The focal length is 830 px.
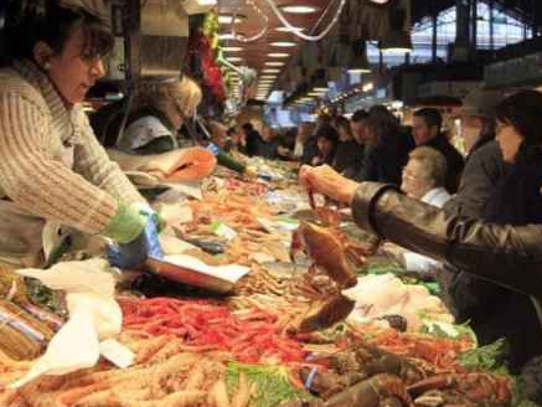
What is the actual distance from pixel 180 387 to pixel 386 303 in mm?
1331

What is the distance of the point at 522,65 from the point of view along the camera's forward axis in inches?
582

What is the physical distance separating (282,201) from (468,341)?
5.02 metres

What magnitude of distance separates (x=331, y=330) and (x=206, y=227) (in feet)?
7.26

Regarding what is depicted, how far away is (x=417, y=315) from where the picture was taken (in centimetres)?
344

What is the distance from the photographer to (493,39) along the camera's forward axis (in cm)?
2503

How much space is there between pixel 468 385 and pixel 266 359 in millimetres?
630

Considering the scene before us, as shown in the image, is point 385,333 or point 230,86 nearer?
point 385,333

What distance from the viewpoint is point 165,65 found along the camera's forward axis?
6252 millimetres

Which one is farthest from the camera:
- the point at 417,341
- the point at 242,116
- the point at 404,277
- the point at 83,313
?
the point at 242,116

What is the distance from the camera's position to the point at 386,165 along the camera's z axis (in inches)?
358

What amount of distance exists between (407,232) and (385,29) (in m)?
6.43

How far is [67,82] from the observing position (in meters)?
3.12

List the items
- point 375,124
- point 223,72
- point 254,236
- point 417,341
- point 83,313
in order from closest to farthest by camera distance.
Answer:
point 83,313, point 417,341, point 254,236, point 375,124, point 223,72

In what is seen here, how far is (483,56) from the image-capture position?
24.5m

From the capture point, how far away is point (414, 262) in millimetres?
4430

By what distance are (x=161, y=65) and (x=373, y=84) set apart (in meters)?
21.0

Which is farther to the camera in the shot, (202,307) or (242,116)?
(242,116)

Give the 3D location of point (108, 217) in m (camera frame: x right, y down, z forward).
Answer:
(-0.55, 0.05, 2.84)

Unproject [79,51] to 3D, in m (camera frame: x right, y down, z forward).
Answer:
(-0.70, -0.56, 3.09)

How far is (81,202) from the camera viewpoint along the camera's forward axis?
9.06 ft

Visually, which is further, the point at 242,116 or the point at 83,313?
the point at 242,116

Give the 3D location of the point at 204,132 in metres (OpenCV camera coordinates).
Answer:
(-0.66, -0.70, 8.20)
